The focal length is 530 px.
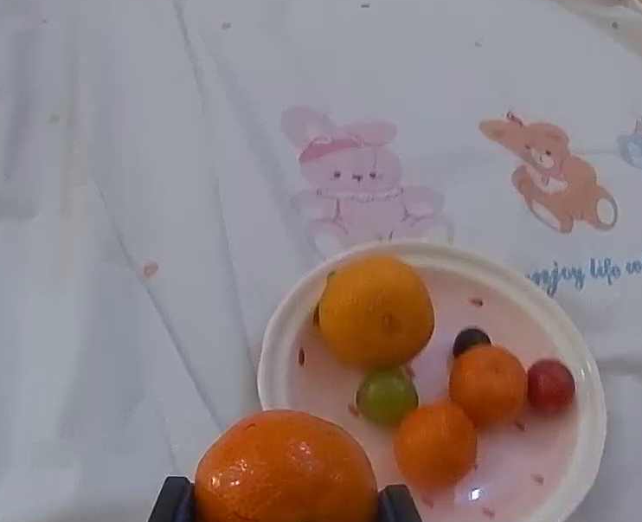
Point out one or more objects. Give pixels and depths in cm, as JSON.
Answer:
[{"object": "white cartoon-print sheet", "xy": [109, 241], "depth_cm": 31.7}, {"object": "red grape", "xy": [552, 385], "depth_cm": 27.2}, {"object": "tangerine", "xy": [286, 505], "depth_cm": 9.6}, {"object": "white bowl", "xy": [519, 482], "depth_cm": 25.5}, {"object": "green grape", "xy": [386, 396], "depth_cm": 26.3}]

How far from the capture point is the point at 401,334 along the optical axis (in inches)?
10.60

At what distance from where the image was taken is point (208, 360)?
27.7 cm

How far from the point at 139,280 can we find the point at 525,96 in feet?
1.307

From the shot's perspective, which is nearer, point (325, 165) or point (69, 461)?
point (69, 461)

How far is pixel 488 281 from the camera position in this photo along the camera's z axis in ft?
1.085

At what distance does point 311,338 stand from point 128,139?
0.212m

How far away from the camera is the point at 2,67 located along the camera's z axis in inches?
14.61

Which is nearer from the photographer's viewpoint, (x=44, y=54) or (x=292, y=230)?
(x=292, y=230)

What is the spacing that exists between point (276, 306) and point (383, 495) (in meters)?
0.205

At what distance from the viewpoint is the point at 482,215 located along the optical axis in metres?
0.378

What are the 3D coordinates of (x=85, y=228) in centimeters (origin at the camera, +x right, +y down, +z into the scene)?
(-15.0, -2.6, 32.0)

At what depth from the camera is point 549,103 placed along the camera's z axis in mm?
483

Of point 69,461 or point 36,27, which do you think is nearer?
point 69,461

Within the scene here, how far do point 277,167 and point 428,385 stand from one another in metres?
0.191

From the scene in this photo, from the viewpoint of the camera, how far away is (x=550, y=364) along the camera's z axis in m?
0.279

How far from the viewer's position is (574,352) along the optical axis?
11.58 inches

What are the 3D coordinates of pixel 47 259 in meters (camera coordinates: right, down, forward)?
(-0.168, -0.007, 0.301)
